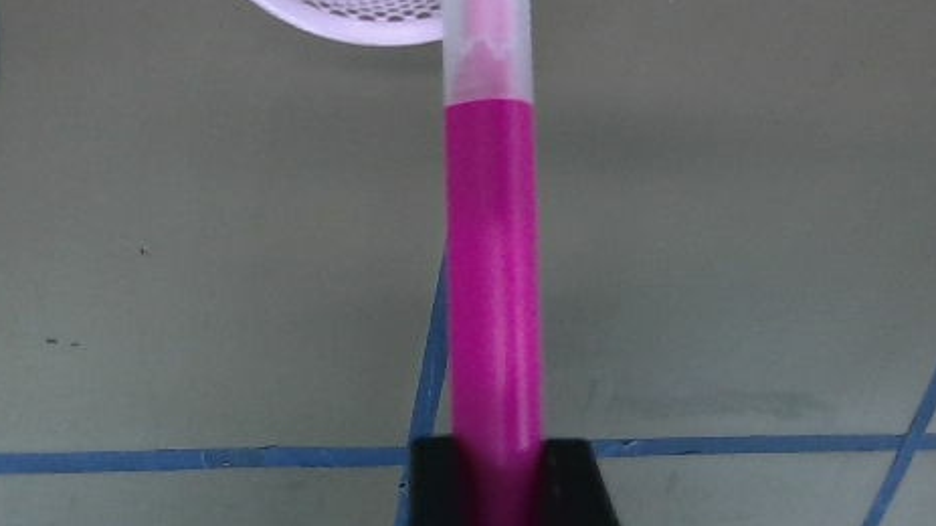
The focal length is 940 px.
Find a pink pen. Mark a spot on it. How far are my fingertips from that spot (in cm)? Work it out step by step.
Where the fingertips would meet: pixel (499, 496), depth ~ 16.0 cm
Pink pen: pixel (496, 355), depth ~ 14.8 cm
Forward = object depth - fingertip depth = 14.8 - 16.0 = -1.2 cm
Right of the fingertips ~ -0.1 cm
Down from the fingertips ~ -2.7 cm
Distance = sqrt(forward**2 + right**2 + down**2) = sqrt((-1.2)**2 + (-0.1)**2 + (-2.7)**2) = 3.0 cm
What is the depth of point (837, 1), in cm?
32.7
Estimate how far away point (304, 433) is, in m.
0.367
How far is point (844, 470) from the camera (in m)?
0.441
